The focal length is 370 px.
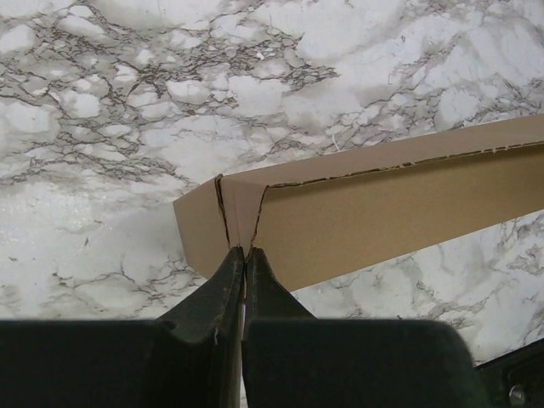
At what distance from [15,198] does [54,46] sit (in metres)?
0.13

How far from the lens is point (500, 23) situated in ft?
1.63

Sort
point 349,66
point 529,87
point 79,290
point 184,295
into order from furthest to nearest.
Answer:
point 529,87
point 349,66
point 184,295
point 79,290

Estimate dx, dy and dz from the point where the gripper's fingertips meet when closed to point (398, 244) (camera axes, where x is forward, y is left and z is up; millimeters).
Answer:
(60, -81, -2)

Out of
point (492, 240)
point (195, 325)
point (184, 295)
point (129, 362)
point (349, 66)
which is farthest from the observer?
point (492, 240)

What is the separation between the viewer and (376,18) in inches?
16.69

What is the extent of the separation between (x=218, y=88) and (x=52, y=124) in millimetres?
148

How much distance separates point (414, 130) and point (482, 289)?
226 mm

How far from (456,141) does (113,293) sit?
0.961 ft

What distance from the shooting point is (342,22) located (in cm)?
40.8

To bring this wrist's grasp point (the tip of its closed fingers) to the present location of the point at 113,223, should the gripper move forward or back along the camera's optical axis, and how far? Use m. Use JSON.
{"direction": "forward", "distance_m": 0.170}

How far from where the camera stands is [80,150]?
12.24 inches

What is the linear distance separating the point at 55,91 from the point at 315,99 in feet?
0.80

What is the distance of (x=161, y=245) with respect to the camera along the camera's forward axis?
333 millimetres

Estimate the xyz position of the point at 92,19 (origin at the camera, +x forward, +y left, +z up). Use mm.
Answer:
(316, 156, 160)

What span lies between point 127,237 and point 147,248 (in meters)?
0.02

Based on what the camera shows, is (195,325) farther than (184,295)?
No

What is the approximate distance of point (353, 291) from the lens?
405 millimetres

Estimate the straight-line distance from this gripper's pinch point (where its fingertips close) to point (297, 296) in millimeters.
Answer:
248

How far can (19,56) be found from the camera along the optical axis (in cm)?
29.6

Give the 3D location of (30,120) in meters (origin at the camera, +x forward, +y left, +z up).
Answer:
(0.297, 0.199, 0.069)

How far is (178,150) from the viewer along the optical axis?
0.34 m

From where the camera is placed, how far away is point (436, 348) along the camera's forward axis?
33 millimetres

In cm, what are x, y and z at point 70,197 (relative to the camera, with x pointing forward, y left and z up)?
(30.7, 17.0, 0.5)

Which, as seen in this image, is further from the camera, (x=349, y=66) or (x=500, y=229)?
(x=500, y=229)

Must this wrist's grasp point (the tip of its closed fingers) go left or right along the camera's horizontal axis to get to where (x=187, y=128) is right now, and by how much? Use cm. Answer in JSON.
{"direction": "left", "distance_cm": 7.0}

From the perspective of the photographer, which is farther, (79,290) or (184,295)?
(184,295)
